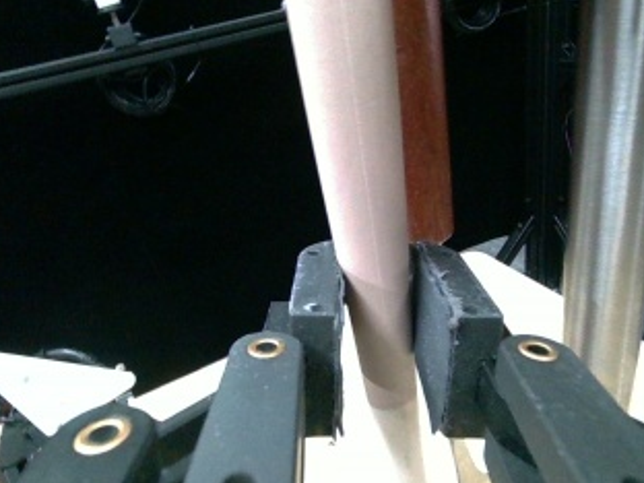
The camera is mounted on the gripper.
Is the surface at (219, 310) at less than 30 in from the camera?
No
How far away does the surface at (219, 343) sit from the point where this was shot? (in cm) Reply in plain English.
In camera coordinates, the surface at (219, 343) has a depth of 119.5 cm.
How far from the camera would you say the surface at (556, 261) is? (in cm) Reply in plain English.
The depth of the surface at (556, 261) is 146.7 cm.
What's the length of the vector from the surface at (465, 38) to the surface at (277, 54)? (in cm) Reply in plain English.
From the surface at (465, 38) to the surface at (277, 54) it is 51.3 cm.
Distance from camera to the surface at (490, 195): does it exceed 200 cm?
No
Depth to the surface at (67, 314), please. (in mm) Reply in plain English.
Looking through the camera, the surface at (67, 314) is about 1021 mm away.
